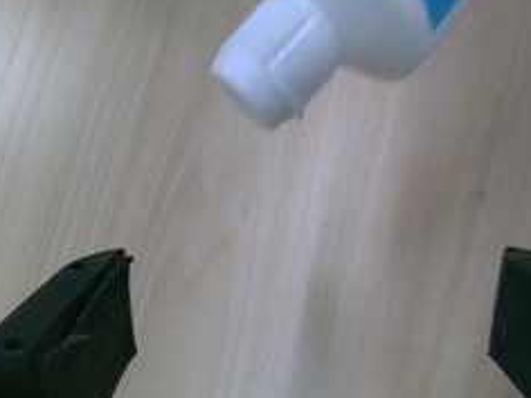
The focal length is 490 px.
**Question:** To slide the cap at x=280, y=57 until it touches the blue-and-white toothpaste tube, which way, left or right, must the cap at x=280, y=57 be pushed as seen in the image?
**Answer:** Right

**Question:** Approaching the blue-and-white toothpaste tube to sweep it over to the cap at x=280, y=57: come at it from the right or left, in camera terms?
**Answer:** Right

